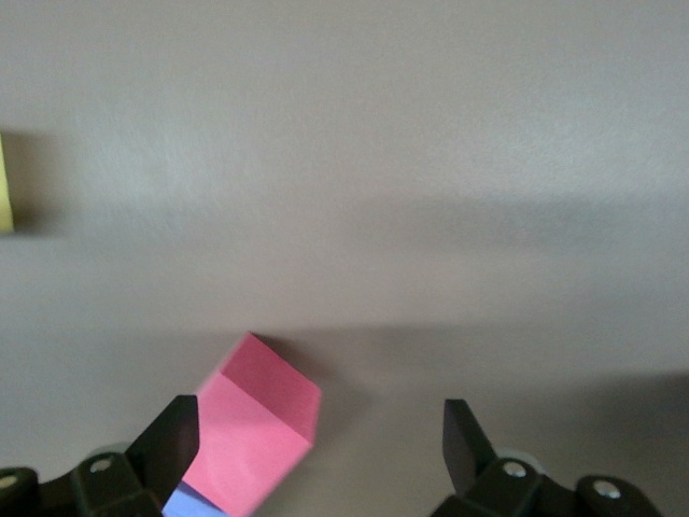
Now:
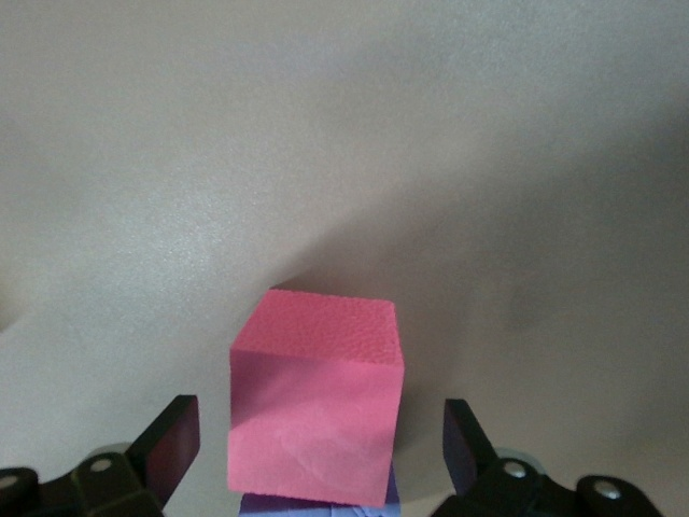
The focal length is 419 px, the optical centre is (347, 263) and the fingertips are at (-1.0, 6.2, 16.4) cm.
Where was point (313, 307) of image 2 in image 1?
[273, 365]
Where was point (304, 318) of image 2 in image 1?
[265, 370]
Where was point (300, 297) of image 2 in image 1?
[268, 352]
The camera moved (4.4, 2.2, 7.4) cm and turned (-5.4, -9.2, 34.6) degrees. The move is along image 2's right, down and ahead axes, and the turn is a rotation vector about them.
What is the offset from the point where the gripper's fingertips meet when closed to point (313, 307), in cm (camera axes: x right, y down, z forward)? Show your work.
In image 1: (273, 365)
Lens distortion: small
Corrected for the turn = (273, 365) rotated by (5.4, 9.2, -34.6) degrees = (395, 330)
Disparity in x = 395 − 313 = 82 px
Pixels from centre = 395 − 347 = 48 px
Depth = (focal length × move right − pixels from centre × move ahead) / disparity = (419 × 4.4 − 48 × 7.4) / 82 = (1843.6 − 355.2) / 82 = 1488.4 / 82 = 18.2 cm
Right of the camera = (x − centre x) × depth / focal length = (313 − 347) × 18.2 / 419 = -1.5 cm
Down from the camera = (y − centre y) × depth / focal length = (307 − 263) × 18.2 / 419 = 1.9 cm
Offset = (right, down, depth) − fingertips = (-1.5, 1.9, 18.2) − (-1.0, 6.2, 16.4) = (-0.5, -4.3, 1.8) cm
Would closing now pinch that exact spot? no
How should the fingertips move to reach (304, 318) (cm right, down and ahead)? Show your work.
In image 1: (265, 370)
Lens distortion: small
Corrected for the turn = (265, 370) rotated by (5.4, 9.2, -34.6) degrees = (392, 338)
Disparity in x = 392 − 304 = 88 px
Pixels from centre = 392 − 347 = 45 px
Depth = (focal length × move right − pixels from centre × move ahead) / disparity = (419 × 4.4 − 45 × 7.4) / 88 = (1843.6 − 333) / 88 = 1510.6 / 88 = 17.2 cm
Right of the camera = (x − centre x) × depth / focal length = (304 − 347) × 17.2 / 419 = -1.8 cm
Down from the camera = (y − centre y) × depth / focal length = (318 − 263) × 17.2 / 419 = 2.3 cm
Offset = (right, down, depth) − fingertips = (-1.8, 2.3, 17.2) − (-1.0, 6.2, 16.4) = (-0.8, -3.9, 0.8) cm
Would closing now pinch that exact spot? no
